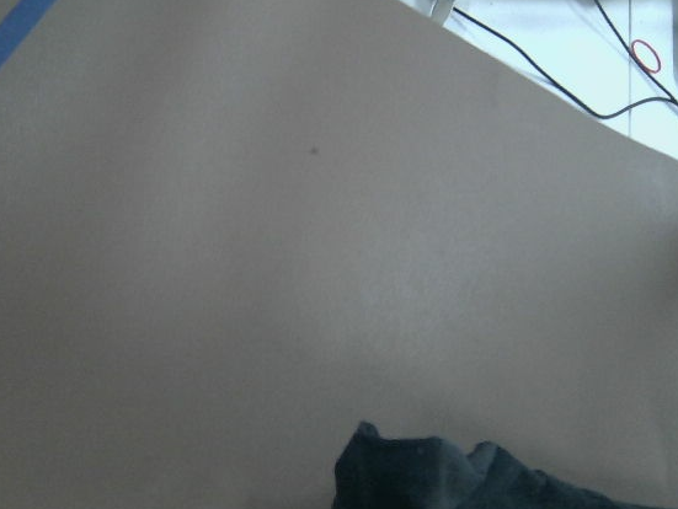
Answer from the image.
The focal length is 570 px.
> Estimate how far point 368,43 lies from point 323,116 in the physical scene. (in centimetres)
5.7cm
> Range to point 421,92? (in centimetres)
28.7cm
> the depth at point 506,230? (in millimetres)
273mm
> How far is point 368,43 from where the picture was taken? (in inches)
11.3in
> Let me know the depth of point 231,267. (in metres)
0.211m
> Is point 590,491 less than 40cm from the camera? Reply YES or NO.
YES
